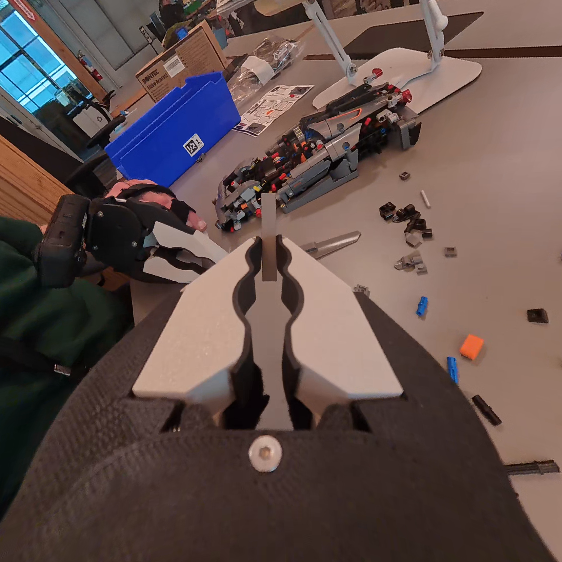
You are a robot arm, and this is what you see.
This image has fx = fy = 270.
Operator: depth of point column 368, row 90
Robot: Approximately 0.327 m
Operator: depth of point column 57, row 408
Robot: Approximately 0.249 m
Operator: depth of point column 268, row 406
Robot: Approximately 0.231 m
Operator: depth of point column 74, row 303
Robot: Approximately 0.319 m
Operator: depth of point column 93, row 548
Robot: Approximately 0.040 m
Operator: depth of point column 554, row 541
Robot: Approximately 0.140 m
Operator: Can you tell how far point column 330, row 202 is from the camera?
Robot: Approximately 0.331 m
